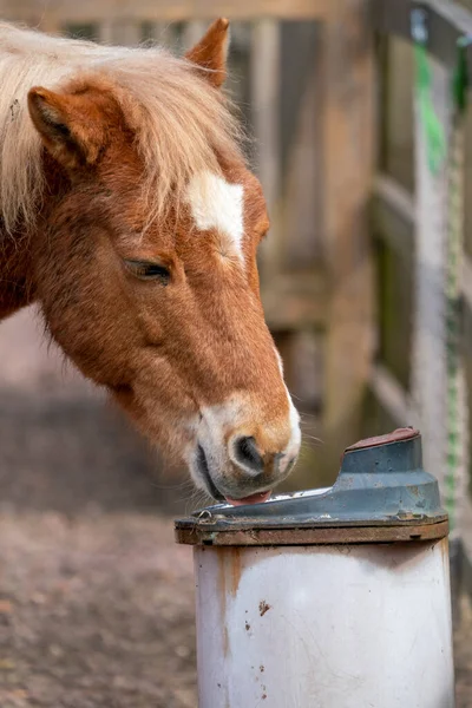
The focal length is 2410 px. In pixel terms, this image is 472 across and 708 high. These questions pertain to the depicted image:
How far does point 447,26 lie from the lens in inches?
338

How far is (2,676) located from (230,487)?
237cm

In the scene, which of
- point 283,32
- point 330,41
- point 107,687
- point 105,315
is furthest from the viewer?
point 283,32

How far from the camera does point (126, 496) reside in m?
12.9

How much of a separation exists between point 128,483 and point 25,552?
239 cm

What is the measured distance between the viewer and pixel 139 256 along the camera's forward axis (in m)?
5.94

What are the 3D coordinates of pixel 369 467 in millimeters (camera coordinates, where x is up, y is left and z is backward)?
(-252, -297, -5332)

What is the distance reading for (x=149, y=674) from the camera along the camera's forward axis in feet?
26.5

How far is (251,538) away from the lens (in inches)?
207

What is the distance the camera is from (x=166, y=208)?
5.92 m

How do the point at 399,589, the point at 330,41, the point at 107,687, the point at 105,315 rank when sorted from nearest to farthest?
the point at 399,589 < the point at 105,315 < the point at 107,687 < the point at 330,41

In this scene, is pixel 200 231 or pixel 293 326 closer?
pixel 200 231

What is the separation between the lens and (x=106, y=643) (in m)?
8.66

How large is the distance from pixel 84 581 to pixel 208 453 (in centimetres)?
443

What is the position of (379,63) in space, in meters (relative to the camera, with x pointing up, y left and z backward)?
(1.50, -0.74, -12.38)

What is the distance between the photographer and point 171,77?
6.35 meters

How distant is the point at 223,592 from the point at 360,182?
21.6ft

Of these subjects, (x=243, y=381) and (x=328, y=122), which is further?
(x=328, y=122)

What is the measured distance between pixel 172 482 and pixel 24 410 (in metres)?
3.36

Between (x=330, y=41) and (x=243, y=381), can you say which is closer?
(x=243, y=381)

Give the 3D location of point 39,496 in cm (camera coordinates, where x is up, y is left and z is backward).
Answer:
(-76, 105, -1291)

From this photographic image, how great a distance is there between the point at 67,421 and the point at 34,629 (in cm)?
666

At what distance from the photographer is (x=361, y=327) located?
1194 centimetres
